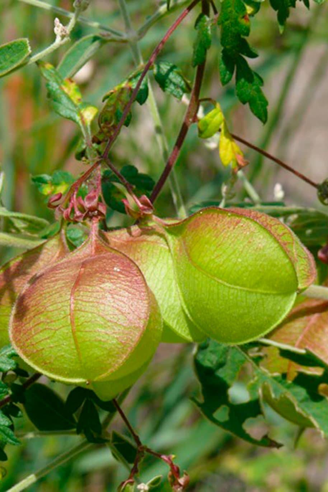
The nearer to the camera, of the thin twig at (275, 160) and the reddish-tinged seed pod at (88, 318), is the reddish-tinged seed pod.
The nearer to the camera, of pixel (277, 242) and the green leaf at (219, 386), is pixel (277, 242).
The nearer to the camera, of pixel (82, 332) and the reddish brown stem at (182, 133), is pixel (82, 332).
Measured from the camera, pixel (297, 250) is 21.1 centimetres away.
